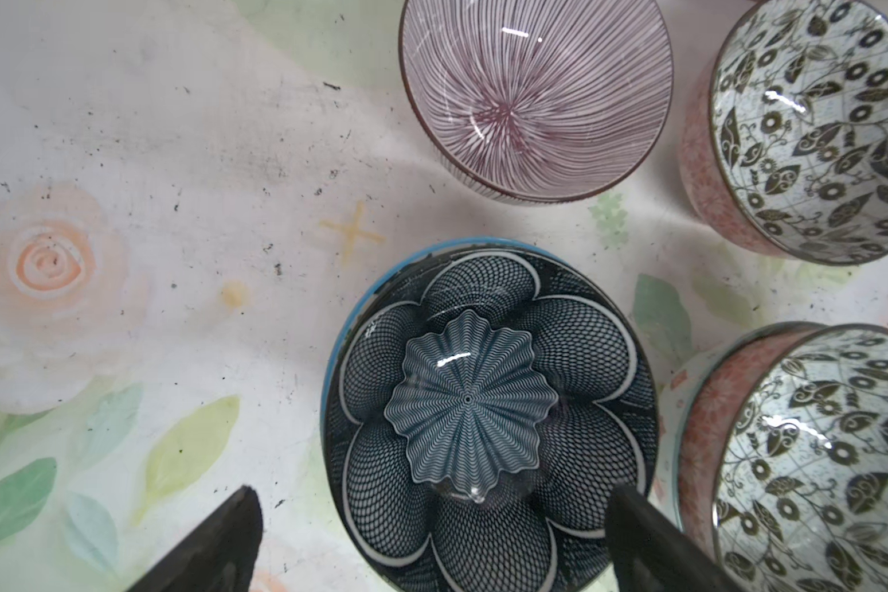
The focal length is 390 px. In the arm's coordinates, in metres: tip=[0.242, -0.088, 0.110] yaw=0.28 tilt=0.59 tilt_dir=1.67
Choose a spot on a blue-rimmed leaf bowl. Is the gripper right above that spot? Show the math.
Blue-rimmed leaf bowl: pixel (491, 403)
Where the gripper would land: (413, 441)
Error right in the image ≈ 0.035 m
Error up in the image ≈ 0.013 m
Image right, in the arm's axes = (cos(yaw), sin(yaw)) = (cos(0.28), sin(0.28)) = (0.961, 0.276)
Image up, in the arm's axes = (-sin(yaw), cos(yaw)) = (-0.276, 0.961)
Move = error right · image right + error up · image up = 0.035 · (0.961, 0.276) + 0.013 · (-0.276, 0.961) = (0.030, 0.022) m
Goal = tip + move = (0.242, -0.088) + (0.030, 0.022) = (0.272, -0.066) m
Length of the move = √(0.030² + 0.022²) = 0.037 m
Lined up (within 0.02 m)? 0.037 ≥ 0.02, so no
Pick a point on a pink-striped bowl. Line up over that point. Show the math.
Pink-striped bowl: pixel (536, 52)
Where the gripper would land: (413, 441)
Error right in the image ≈ 0.061 m
Error up in the image ≈ 0.173 m
Image right, in the arm's axes = (cos(yaw), sin(yaw)) = (cos(0.28), sin(0.28)) = (0.961, 0.276)
Image up, in the arm's axes = (-sin(yaw), cos(yaw)) = (-0.276, 0.961)
Move = error right · image right + error up · image up = 0.061 · (0.961, 0.276) + 0.173 · (-0.276, 0.961) = (0.011, 0.183) m
Goal = tip + move = (0.242, -0.088) + (0.011, 0.183) = (0.253, 0.095) m
Length of the move = √(0.011² + 0.183²) = 0.183 m
Lined up already (within 0.02 m)? 0.183 ≥ 0.02, so no
